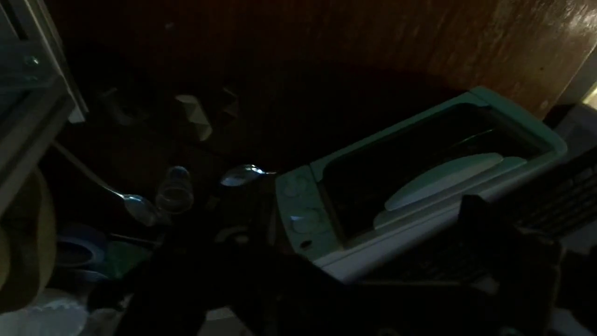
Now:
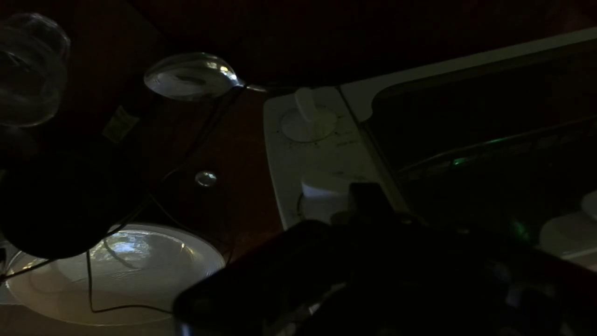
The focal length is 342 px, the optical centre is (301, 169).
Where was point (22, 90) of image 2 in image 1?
[177, 198]
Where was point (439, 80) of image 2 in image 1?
[356, 152]
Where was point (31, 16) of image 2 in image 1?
[175, 167]
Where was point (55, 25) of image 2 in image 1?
[183, 168]
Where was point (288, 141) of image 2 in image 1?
[286, 197]
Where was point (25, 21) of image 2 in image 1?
[174, 171]
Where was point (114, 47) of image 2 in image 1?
[206, 170]
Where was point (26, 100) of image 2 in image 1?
[179, 202]
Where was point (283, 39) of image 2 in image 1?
[278, 149]
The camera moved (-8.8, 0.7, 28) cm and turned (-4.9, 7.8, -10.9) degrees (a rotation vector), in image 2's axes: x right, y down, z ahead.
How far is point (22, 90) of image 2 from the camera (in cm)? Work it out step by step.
Match in image 1: (177, 198)
Lens distortion: small
Corrected for the turn = (177, 198) rotated by (4.9, -7.8, 10.9) degrees = (121, 140)
Disparity in x = 121 - 22 = 99 px
Pixels from centre = 121 - 301 = -180 px
Depth = (focal length * move right - pixels from centre * move ahead) / disparity = (342 * (-8.8) - (-180) * 28) / 99 = (-3009.6 - (-5040)) / 99 = 2030.4 / 99 = 20.5 cm
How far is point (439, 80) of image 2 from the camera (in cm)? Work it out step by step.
Match in image 1: (356, 152)
Lens distortion: small
Corrected for the turn = (356, 152) rotated by (4.9, -7.8, 10.9) degrees = (314, 129)
Disparity in x = 314 - 439 = -125 px
Pixels from centre = 314 - 301 = 13 px
Depth = (focal length * move right - pixels from centre * move ahead) / disparity = (342 * (-8.8) - 13 * 28) / (-125) = (-3009.6 - 364) / (-125) = -3373.6 / (-125) = 27.0 cm
